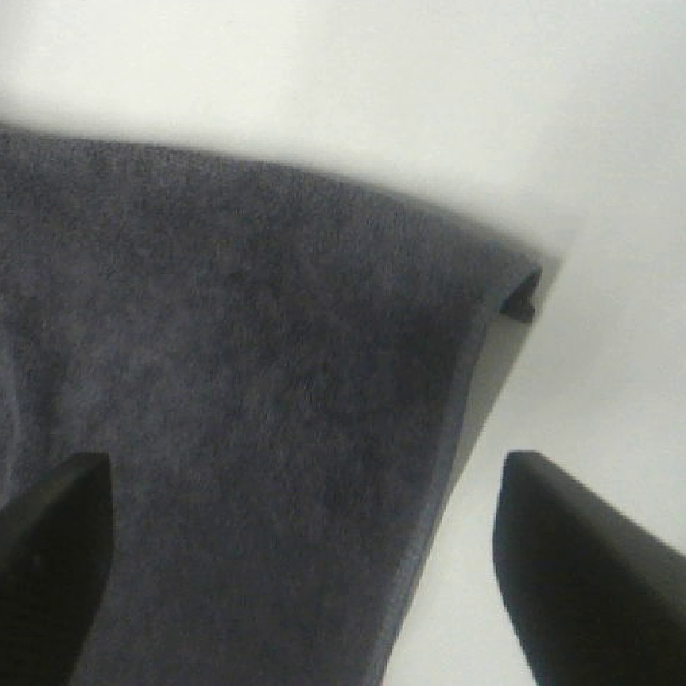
Q: Tell me how far the end effector's fingertips are from the large dark charcoal-grey terry towel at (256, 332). In inches, please. Number only.
A: 4.7
